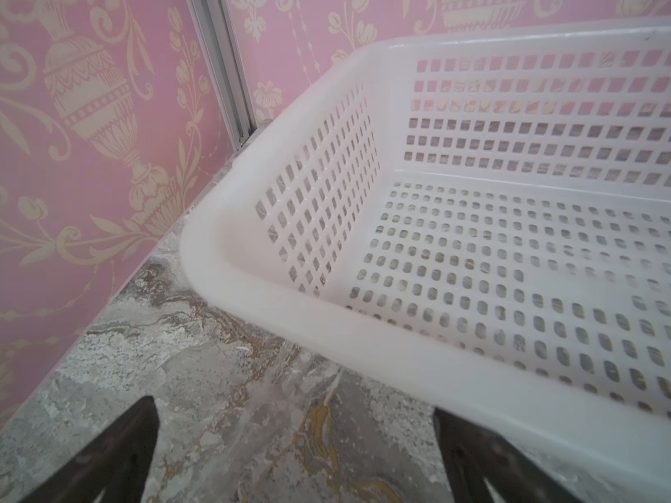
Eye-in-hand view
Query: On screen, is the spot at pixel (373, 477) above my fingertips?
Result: No.
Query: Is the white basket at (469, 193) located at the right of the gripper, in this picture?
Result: Yes.
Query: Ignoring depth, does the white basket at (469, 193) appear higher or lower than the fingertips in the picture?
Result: Higher.
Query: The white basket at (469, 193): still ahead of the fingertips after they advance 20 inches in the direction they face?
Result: No.
